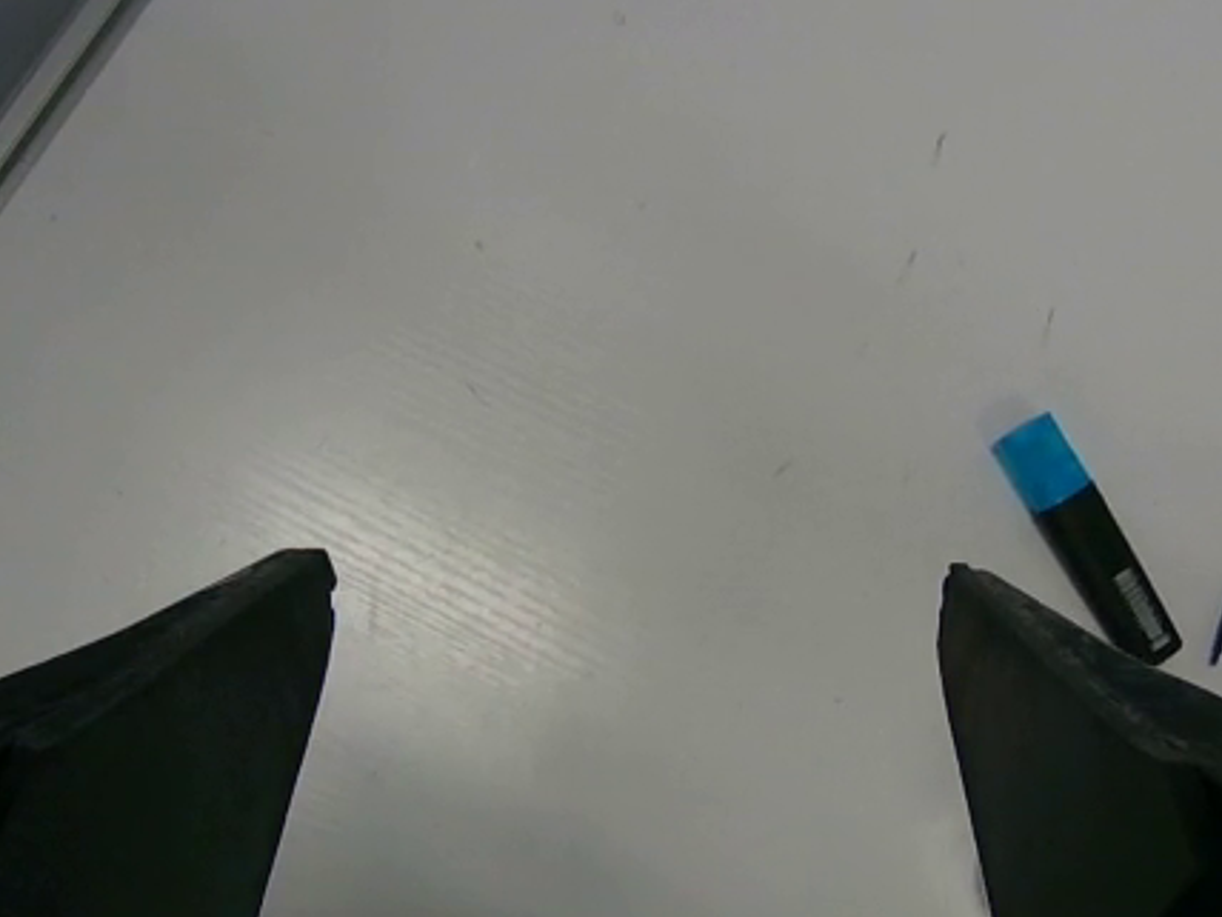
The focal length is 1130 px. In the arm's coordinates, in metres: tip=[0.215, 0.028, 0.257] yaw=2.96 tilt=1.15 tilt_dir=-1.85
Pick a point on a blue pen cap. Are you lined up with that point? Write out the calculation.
Blue pen cap: at (1037, 461)
Spot straight below the gripper: (498, 687)
Offset right in the image ~ 0.199 m
Offset up in the image ~ 0.088 m
Image right, in the arm's axes = (cos(yaw), sin(yaw)) = (cos(2.96), sin(2.96)) = (-0.984, 0.181)
Image up, in the arm's axes = (-sin(yaw), cos(yaw)) = (-0.181, -0.984)
Move = offset right * image right + offset up * image up = 0.199 * (-0.984, 0.181) + 0.088 * (-0.181, -0.984) = (-0.212, -0.051) m
Target = tip + move = (0.215, 0.028) + (-0.212, -0.051) = (0.003, -0.023) m
Distance to move = sqrt((-0.212)**2 + (-0.051)**2) = 0.218 m
Lined up (within 0.02 m)? 0.218 >= 0.02, so no
